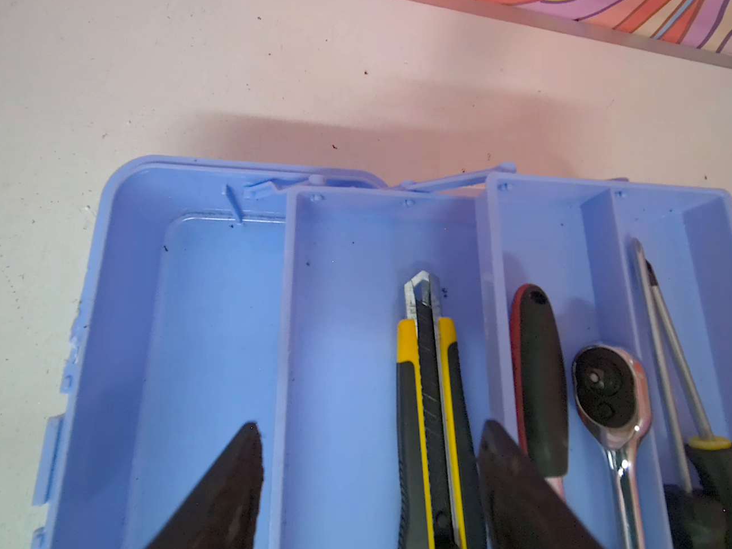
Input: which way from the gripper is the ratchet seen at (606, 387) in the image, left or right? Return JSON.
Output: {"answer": "right"}
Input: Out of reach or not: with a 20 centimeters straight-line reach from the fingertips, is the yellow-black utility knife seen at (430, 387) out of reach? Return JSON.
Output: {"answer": false}
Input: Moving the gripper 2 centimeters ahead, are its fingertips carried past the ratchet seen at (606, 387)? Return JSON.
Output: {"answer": false}
